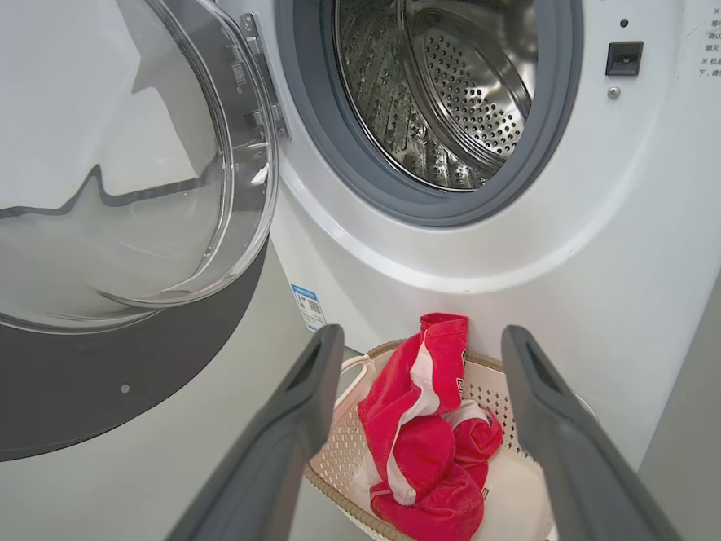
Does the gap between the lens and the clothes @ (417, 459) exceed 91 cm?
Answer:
No.
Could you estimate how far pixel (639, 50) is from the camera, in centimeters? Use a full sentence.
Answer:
Pixel (639, 50) lies at roughly 24.6 cm from the camera.
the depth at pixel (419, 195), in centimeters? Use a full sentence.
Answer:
The z-distance from the camera to pixel (419, 195) is 47.5 cm.
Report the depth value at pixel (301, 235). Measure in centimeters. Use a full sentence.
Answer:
From the viewpoint of this photo, pixel (301, 235) is 61.5 cm away.
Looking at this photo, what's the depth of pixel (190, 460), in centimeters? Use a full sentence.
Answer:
Measured from the camera, pixel (190, 460) is 63.0 cm away.
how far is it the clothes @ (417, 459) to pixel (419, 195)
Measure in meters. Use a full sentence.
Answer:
As the crow flies, the clothes @ (417, 459) to pixel (419, 195) is 0.294 m.
